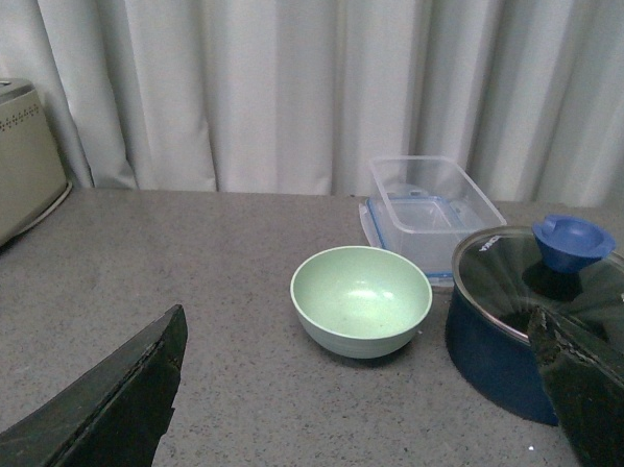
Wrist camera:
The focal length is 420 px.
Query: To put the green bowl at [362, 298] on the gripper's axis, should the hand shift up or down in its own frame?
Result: down
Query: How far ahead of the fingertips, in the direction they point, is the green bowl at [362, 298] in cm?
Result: around 27.4 centimeters
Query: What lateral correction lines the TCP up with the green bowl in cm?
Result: 4.2 centimeters right
